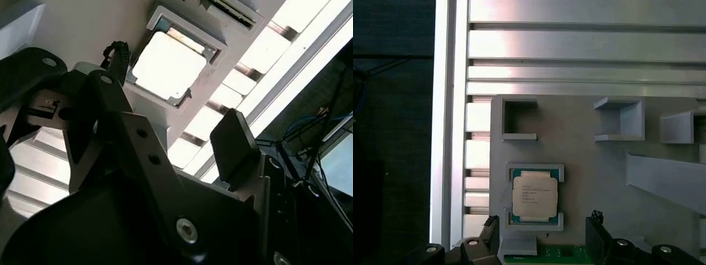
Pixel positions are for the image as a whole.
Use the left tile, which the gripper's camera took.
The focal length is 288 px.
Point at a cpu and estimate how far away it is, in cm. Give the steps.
Position in the image: (169, 66)
Opposite edges: (141, 53), (192, 83)
Apparent size = √((192 − 141)² + (83 − 53)²) = 59 px
True size ≈ 4.3 cm
Depth = focal length × true size / apparent size = 288 × 4.3 / 59 = 21.0 cm
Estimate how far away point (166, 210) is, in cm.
6.7
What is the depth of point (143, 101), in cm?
23.8
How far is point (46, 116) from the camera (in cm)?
10.3
